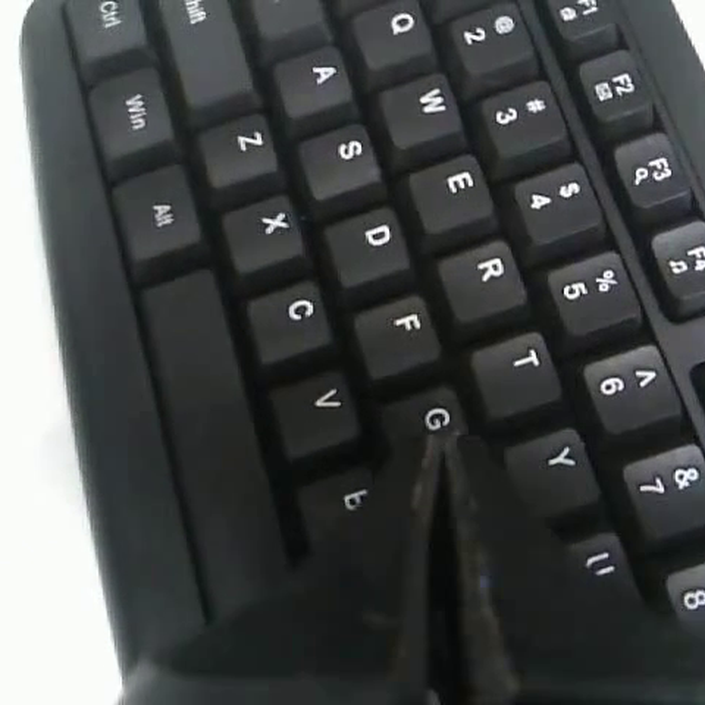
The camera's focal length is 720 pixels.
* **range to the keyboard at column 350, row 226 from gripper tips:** 5.9 cm
